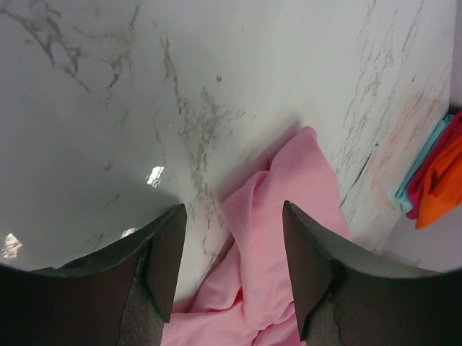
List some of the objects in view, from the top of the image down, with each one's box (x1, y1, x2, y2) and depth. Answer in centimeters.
1. pink cloth: [406, 112, 462, 220]; 54.9 cm
2. light blue cloth: [395, 115, 454, 213]; 56.7 cm
3. pink cloth: [162, 128, 350, 346]; 22.4 cm
4. orange cloth: [416, 137, 462, 229]; 51.8 cm

